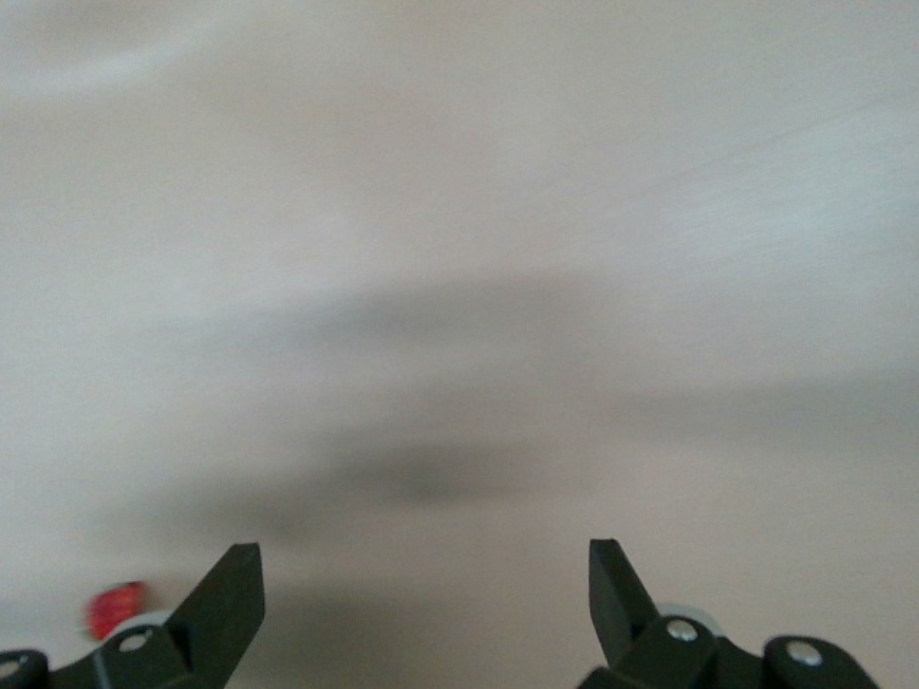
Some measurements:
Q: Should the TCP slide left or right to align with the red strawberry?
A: Going by the photo, left.
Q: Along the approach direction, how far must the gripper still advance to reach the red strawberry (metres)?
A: Roughly 0.193 metres.
